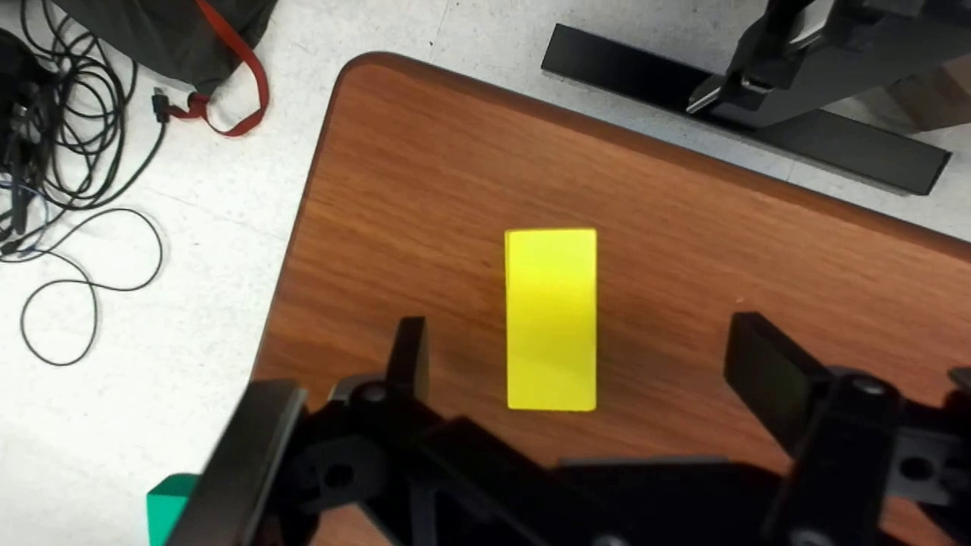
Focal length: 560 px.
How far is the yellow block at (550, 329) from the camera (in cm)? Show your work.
Physical size ~ 5.8 cm
Endpoints: (550, 230), (550, 409)
Size in the image = 409 - 230 = 179 px
Depth = focal length * physical size / size in the image = 560 * 5.8 / 179 = 18.1 cm
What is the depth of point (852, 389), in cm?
11.5
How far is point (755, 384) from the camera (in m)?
0.146
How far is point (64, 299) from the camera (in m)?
1.094
